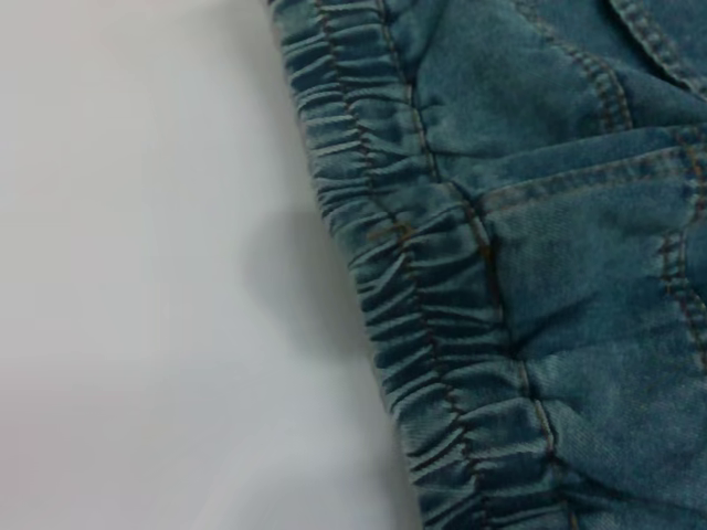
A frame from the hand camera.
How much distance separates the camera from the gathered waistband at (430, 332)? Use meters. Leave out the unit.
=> 0.212
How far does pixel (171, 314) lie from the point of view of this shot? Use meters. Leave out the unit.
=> 0.229
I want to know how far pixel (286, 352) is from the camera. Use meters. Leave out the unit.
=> 0.224
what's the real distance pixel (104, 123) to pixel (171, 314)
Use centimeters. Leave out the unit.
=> 8.1
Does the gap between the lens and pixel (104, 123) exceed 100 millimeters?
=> Yes
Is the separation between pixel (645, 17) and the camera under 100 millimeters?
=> No
